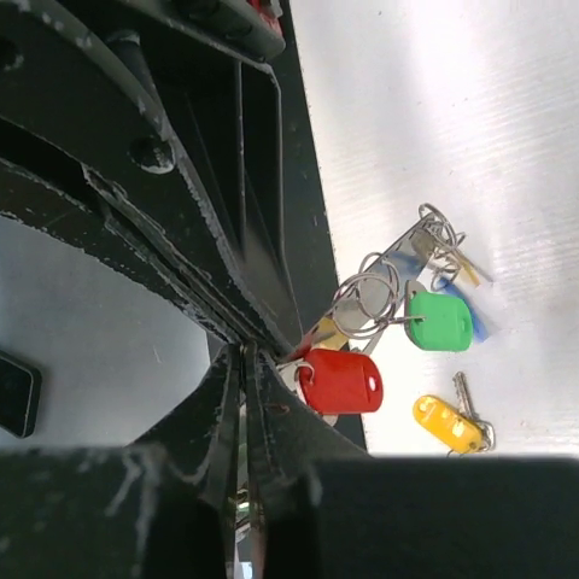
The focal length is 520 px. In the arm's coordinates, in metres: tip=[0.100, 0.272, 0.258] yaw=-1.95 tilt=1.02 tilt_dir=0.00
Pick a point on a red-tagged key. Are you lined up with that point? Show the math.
Red-tagged key: at (341, 380)
Where the gripper would land, going straight down: (432, 327)
Offset right in the image ≈ 0.016 m (measured in the arm's xy plane; from this camera angle, the point appears left of the landing spot)
Offset up in the image ≈ -0.010 m
Image right, in the arm's axes = (cos(yaw), sin(yaw)) = (cos(-1.95), sin(-1.95)) = (-0.370, -0.929)
Image up, in the arm's axes = (-sin(yaw), cos(yaw)) = (0.929, -0.370)
Move = offset right · image right + offset up · image up = 0.016 · (-0.370, -0.929) + (-0.010) · (0.929, -0.370) = (-0.015, -0.011) m
New position = tip + move = (0.100, 0.272) + (-0.015, -0.011) = (0.085, 0.261) m
Distance to move = √((-0.015)² + (-0.011)²) = 0.019 m
Lined up (within 0.02 m)? 0.019 < 0.02, so yes
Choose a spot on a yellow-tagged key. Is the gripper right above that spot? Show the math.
Yellow-tagged key: at (440, 419)
Where the gripper would land, going straight down: (432, 327)
Offset right in the image ≈ 0.005 m
Offset up in the image ≈ -0.061 m
Image right, in the arm's axes = (cos(yaw), sin(yaw)) = (cos(-1.95), sin(-1.95)) = (-0.370, -0.929)
Image up, in the arm's axes = (-sin(yaw), cos(yaw)) = (0.929, -0.370)
Move = offset right · image right + offset up · image up = 0.005 · (-0.370, -0.929) + (-0.061) · (0.929, -0.370) = (-0.059, 0.018) m
New position = tip + move = (0.100, 0.272) + (-0.059, 0.018) = (0.041, 0.290) m
Distance to move = √((-0.059)² + 0.018²) = 0.062 m
Lined up (within 0.02 m)? 0.062 ≥ 0.02, so no
